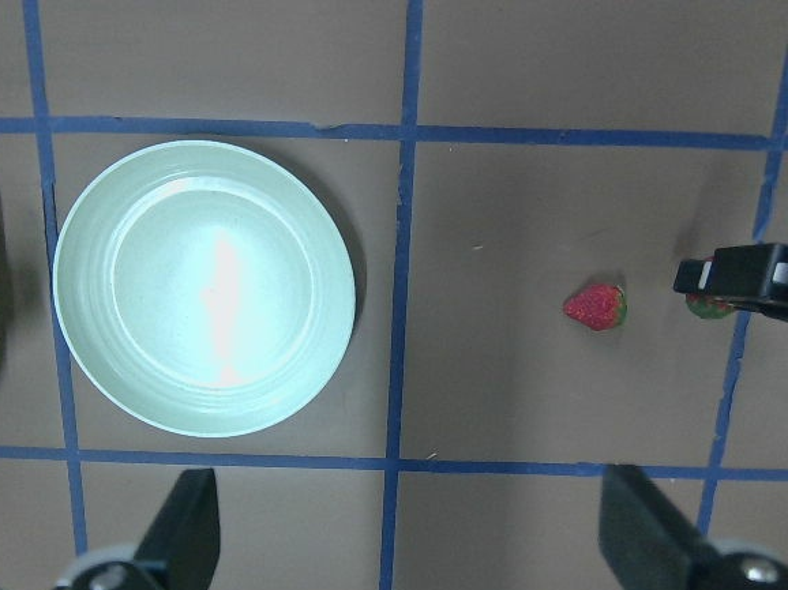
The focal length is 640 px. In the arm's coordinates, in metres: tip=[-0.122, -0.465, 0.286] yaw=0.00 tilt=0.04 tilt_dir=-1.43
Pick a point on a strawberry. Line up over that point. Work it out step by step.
Strawberry: at (599, 307)
Spot straight below the gripper: (386, 281)
Error right in the picture ≈ 0.137 m
Error up in the picture ≈ -0.015 m
Picture right, in the arm's axes = (cos(yaw), sin(yaw)) = (cos(0.00), sin(0.00)) = (1.000, 0.000)
Picture up, in the arm's axes = (-sin(yaw), cos(yaw)) = (0.000, 1.000)
Move = error right * picture right + error up * picture up = 0.137 * (1.000, 0.000) + (-0.015) * (0.000, 1.000) = (0.137, -0.015) m
Goal = tip + move = (-0.122, -0.465) + (0.137, -0.015) = (0.015, -0.480) m
Distance to move = sqrt(0.137^2 + (-0.015)^2) = 0.138 m
Lined up before the move (within 0.02 m)? 0.138 >= 0.02, so no
